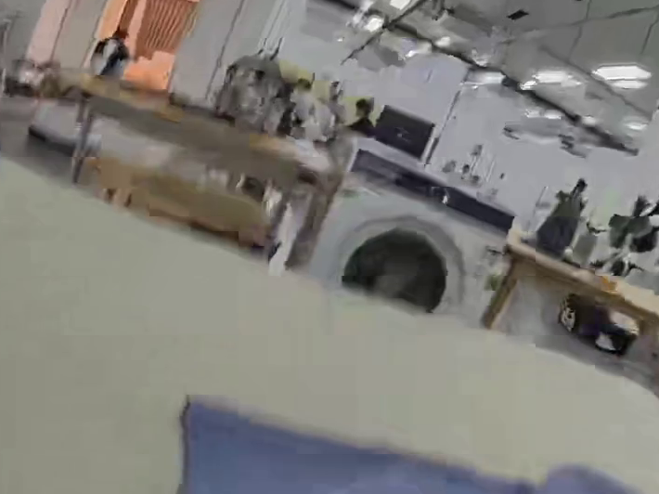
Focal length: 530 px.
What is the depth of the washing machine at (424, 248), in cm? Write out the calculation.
Actual size ≈ 61.6 cm
Endpoints: (329, 206), (495, 279)
Size in the image = √((495 - 329)² + (279 - 206)²) = 181 px
Depth = focal length × actual size / size in the image = 530 × 61.6 / 181 = 180.4 cm
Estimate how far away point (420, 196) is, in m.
1.643
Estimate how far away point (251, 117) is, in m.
1.713
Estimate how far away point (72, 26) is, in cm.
533.4
